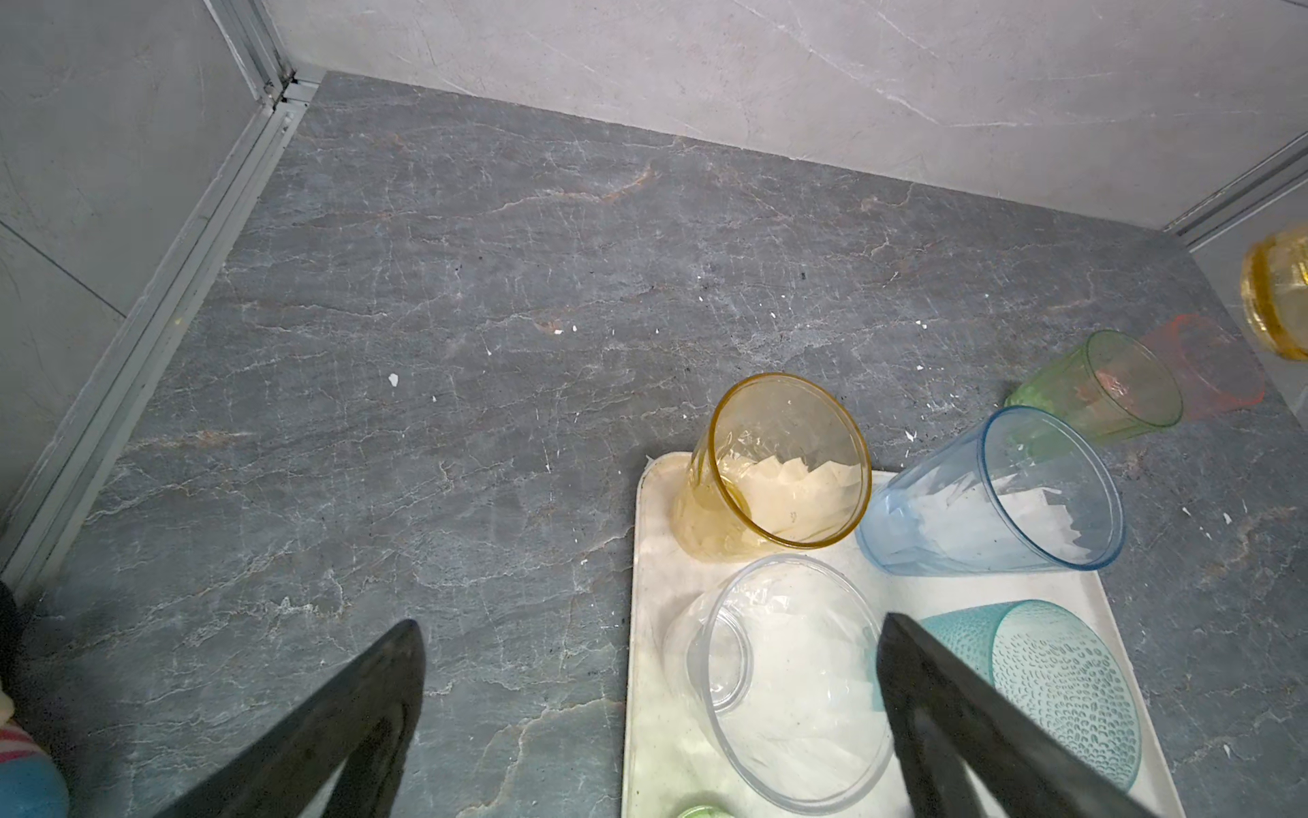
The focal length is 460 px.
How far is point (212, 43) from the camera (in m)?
0.432
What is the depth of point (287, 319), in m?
0.355
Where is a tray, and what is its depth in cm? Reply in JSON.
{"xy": [678, 774], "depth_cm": 27.5}
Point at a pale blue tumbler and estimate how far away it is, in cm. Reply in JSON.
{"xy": [1042, 518], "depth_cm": 27.7}
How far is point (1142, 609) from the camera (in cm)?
38.3
